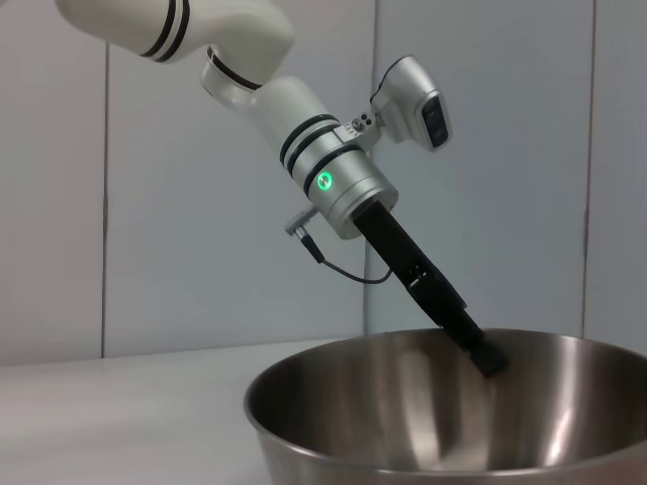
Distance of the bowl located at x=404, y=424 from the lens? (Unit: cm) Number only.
46.4
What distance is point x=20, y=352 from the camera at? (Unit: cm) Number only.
75.3
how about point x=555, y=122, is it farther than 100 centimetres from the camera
No.
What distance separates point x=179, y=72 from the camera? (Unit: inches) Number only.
32.4
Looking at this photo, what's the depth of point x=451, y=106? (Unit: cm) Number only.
84.8
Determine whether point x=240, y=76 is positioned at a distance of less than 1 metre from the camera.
Yes.
